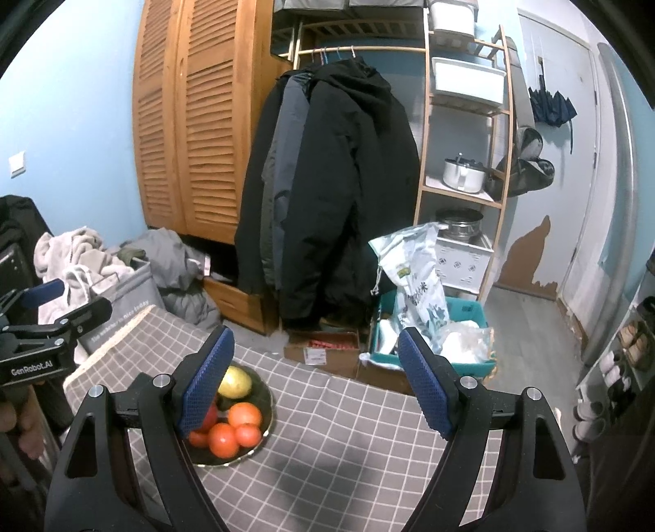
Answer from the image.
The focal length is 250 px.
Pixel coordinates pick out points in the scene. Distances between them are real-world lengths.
dist pixel 100,244 to pixel 222,147: 55.7 centimetres
pixel 433,399 camera depth: 7.3 centimetres
distance camera to pixel 222,147: 73.6 centimetres
depth of pixel 100,244: 64.1 centimetres
pixel 433,399 ↔ pixel 254,131 distance: 79.3 centimetres
